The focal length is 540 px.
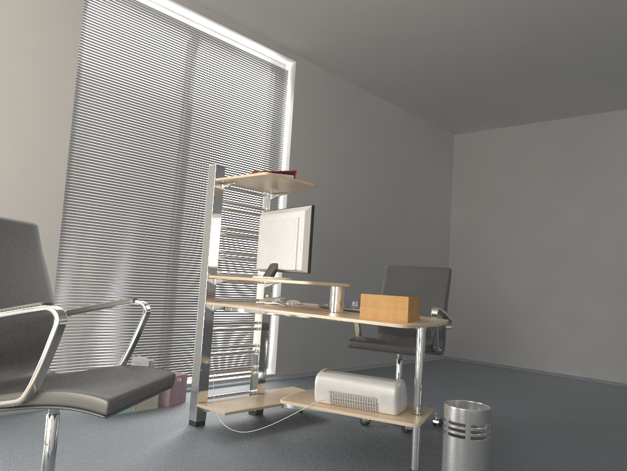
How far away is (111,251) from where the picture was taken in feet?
12.4

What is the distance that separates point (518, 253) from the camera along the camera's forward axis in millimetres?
6617

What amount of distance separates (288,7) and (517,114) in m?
3.42

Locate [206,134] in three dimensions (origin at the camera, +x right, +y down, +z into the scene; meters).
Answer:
(-0.87, -0.82, 4.40)

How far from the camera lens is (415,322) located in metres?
2.52

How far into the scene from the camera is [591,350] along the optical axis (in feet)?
19.6

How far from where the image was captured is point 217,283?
3271 mm

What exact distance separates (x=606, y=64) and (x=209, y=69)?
3.52 meters

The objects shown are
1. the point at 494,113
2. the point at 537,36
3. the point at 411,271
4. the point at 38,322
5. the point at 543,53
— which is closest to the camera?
the point at 38,322

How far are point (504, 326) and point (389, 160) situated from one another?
98.0 inches

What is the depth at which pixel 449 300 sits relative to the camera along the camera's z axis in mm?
7166

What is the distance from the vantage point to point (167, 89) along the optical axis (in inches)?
163

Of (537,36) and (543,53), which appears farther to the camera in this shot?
(543,53)

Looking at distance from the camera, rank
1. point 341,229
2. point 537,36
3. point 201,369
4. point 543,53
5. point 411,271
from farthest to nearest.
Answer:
1. point 341,229
2. point 543,53
3. point 537,36
4. point 411,271
5. point 201,369

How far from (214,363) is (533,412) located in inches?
99.6

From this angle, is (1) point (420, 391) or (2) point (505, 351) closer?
(1) point (420, 391)

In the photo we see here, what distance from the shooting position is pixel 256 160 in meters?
4.79

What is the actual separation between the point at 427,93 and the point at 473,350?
128 inches

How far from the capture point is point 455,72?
525 centimetres

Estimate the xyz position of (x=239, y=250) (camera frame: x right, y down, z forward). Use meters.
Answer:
(-0.64, 0.13, 4.64)

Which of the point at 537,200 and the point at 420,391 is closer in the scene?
the point at 420,391

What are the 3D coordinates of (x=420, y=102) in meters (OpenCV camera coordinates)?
(1.22, -1.51, 6.18)

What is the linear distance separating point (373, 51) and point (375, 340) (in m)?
2.74
